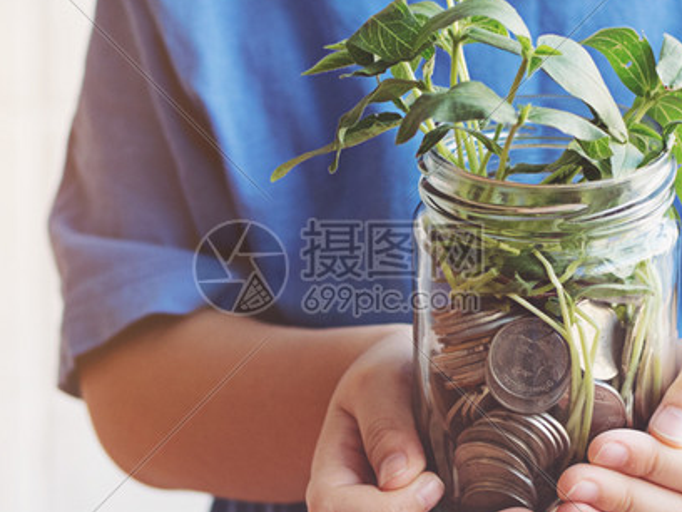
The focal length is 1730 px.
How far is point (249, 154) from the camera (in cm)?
70.9
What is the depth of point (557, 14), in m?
0.688
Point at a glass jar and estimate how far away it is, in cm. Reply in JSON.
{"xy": [537, 323], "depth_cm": 52.0}
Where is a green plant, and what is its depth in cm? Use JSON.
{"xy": [508, 122], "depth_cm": 51.2}
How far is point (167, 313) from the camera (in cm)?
72.0
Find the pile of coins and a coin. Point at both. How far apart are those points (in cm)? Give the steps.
Pile of coins: at (512, 402), depth ≈ 53.0 cm
Coin: at (529, 365), depth ≈ 52.5 cm
Offset across the image ≈ 1.2 cm
Depth offset = 53.0 - 52.5 = 0.5 cm
Straight-line distance = √(offset across the image² + depth offset²) = √(1.2² + 0.5²) = 1.3 cm
